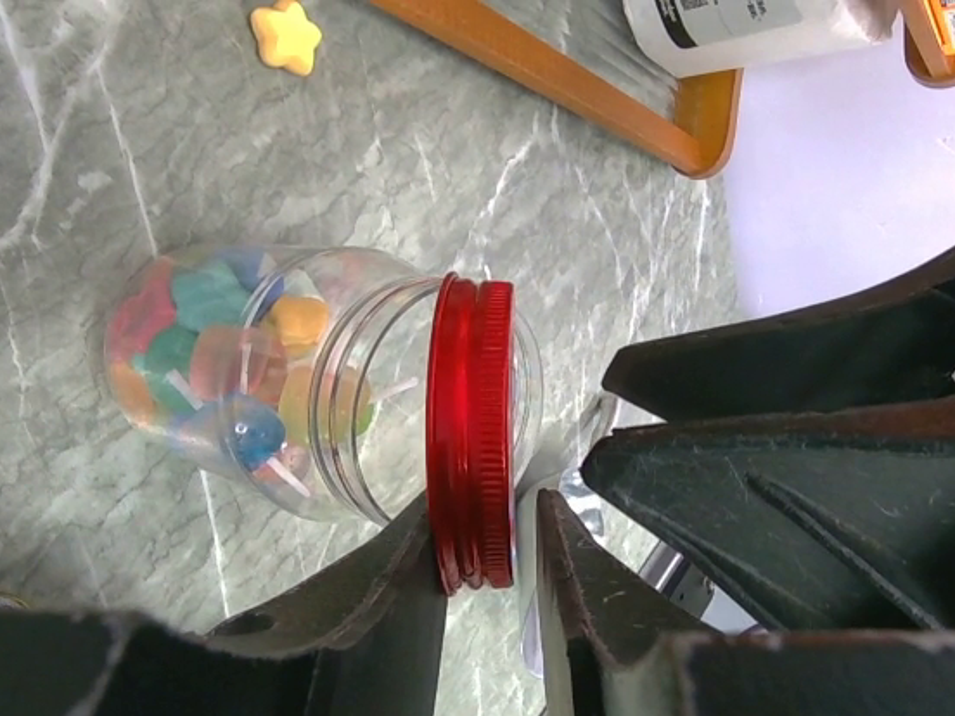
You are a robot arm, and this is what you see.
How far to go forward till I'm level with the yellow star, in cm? 16.1
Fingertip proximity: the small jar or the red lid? red lid
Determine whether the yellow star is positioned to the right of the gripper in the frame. No.
